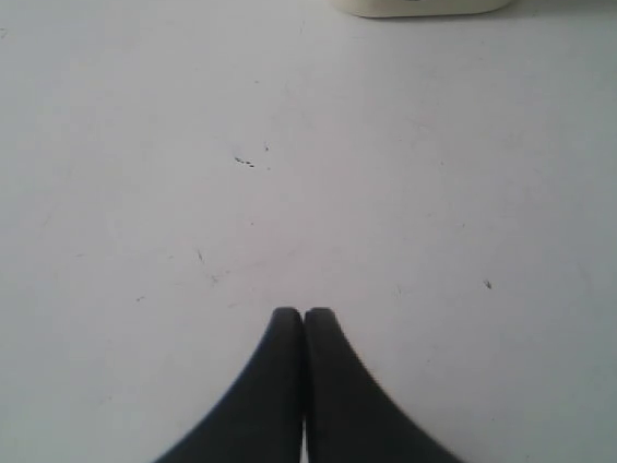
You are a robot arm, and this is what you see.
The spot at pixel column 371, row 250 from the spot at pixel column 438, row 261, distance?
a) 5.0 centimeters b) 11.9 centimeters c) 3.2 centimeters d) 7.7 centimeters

c)

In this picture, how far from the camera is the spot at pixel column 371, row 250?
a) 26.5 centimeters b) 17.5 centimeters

a)

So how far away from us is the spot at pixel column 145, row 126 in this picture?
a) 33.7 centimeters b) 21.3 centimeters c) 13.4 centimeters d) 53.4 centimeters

a)

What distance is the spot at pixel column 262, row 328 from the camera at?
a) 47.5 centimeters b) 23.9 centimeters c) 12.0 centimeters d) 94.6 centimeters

b)

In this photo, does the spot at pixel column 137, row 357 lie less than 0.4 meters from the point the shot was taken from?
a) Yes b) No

a)

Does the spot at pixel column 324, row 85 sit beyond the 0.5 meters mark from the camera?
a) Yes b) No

b)

